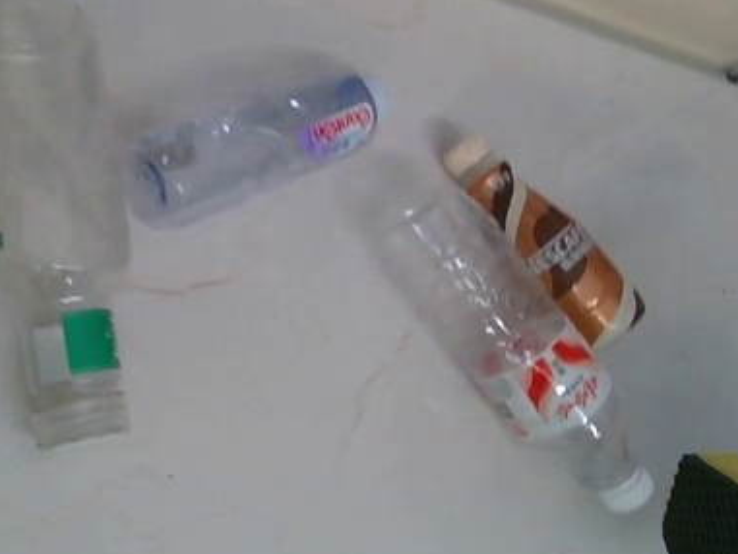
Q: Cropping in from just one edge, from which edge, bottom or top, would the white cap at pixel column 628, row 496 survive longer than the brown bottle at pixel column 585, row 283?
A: top
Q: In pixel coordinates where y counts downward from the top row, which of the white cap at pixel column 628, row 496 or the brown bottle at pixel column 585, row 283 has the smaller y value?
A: the brown bottle
